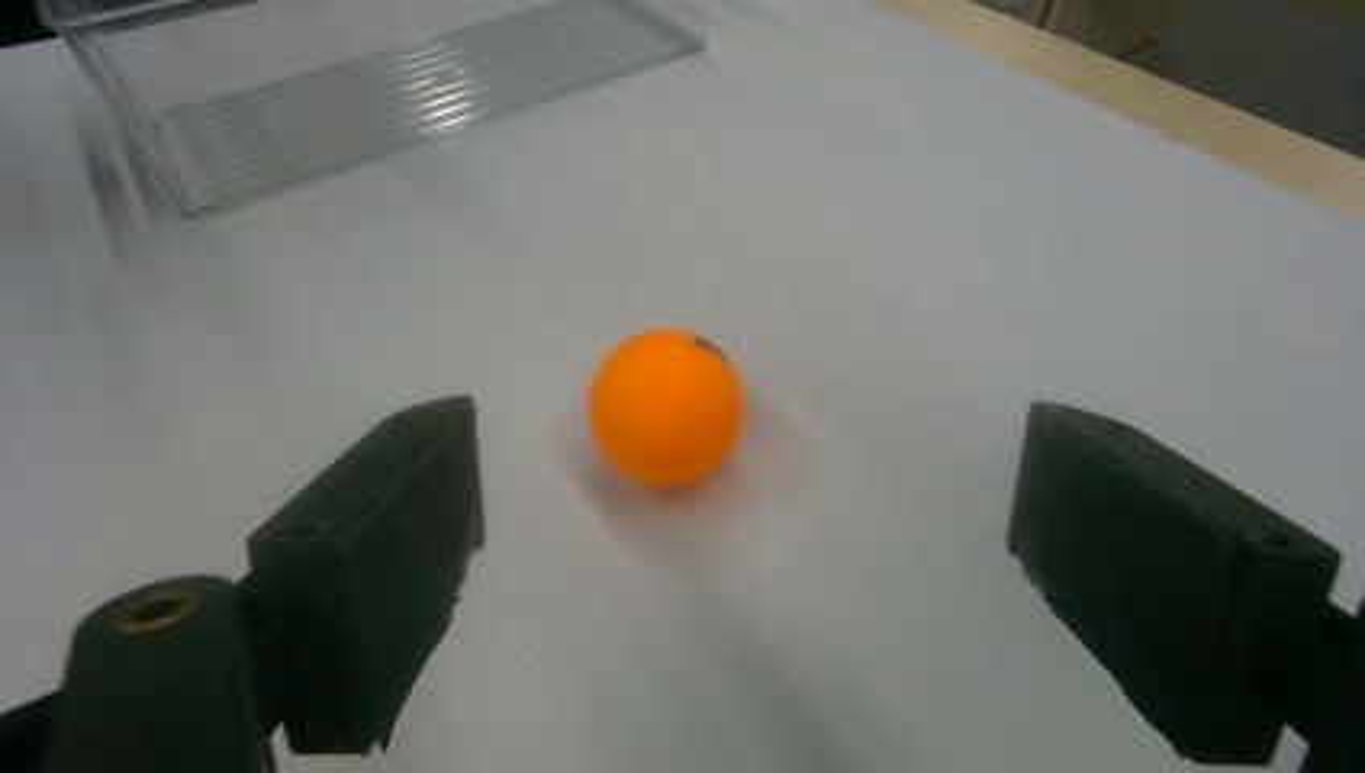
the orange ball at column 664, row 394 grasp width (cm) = 4
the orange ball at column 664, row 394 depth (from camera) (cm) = 17
